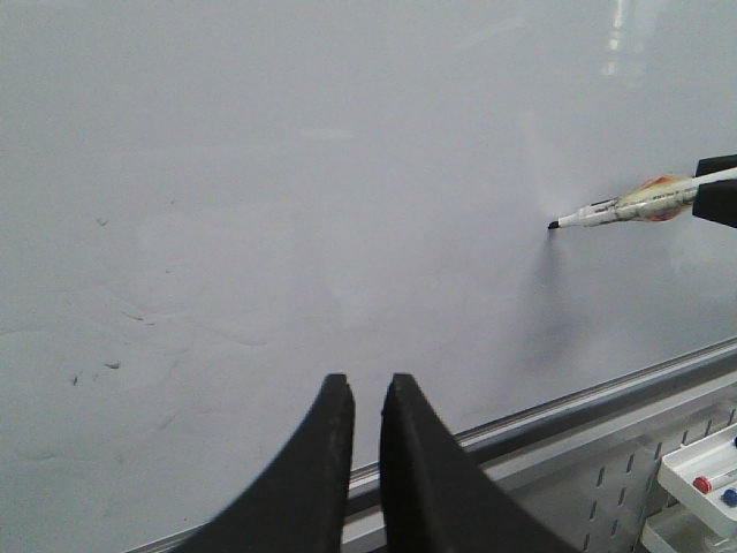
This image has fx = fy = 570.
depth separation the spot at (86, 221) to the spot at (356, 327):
9 cm.
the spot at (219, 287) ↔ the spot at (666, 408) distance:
45 cm.
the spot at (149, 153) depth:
25 cm.
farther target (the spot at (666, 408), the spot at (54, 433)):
The spot at (666, 408).
